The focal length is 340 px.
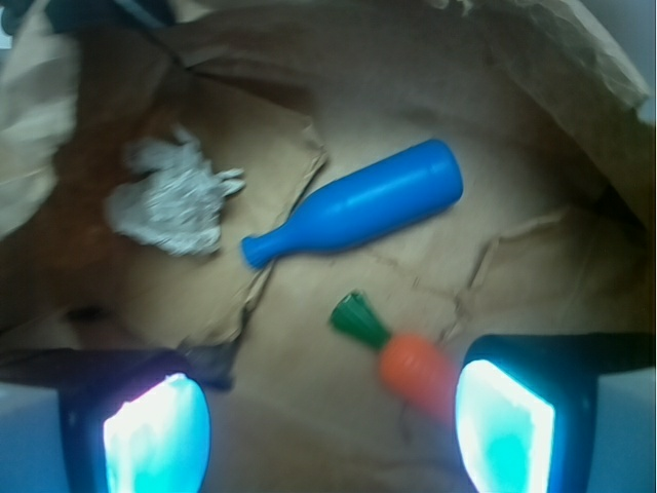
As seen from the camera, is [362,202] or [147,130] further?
[147,130]

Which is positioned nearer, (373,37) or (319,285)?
(373,37)

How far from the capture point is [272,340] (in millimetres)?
190

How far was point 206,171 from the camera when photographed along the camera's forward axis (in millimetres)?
170

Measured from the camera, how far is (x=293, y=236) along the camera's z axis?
0.547 ft

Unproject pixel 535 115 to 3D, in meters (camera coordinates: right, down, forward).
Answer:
(0.104, -0.063, 0.150)

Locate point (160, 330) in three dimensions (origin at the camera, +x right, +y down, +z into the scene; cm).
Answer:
(-8.9, 4.6, 19.6)

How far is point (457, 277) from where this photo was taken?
17.8 cm

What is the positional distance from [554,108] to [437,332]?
116mm

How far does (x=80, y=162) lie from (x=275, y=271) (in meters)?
0.115

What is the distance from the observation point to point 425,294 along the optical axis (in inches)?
7.12

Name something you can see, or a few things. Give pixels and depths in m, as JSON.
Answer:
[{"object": "blue bottle", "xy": [359, 205], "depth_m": 0.157}, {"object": "crumpled grey wad", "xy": [169, 200], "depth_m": 0.161}, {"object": "green stem", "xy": [358, 319], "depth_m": 0.173}, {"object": "brown paper bag", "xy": [308, 92], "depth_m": 0.183}, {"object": "carrot", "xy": [414, 372], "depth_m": 0.160}]

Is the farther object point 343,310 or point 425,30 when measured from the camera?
point 343,310

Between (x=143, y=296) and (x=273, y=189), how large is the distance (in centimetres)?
10.0

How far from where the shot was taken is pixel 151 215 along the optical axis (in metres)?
0.161

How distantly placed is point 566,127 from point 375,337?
0.124 metres

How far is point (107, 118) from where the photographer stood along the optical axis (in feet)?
0.526

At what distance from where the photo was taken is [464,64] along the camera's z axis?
0.477ft
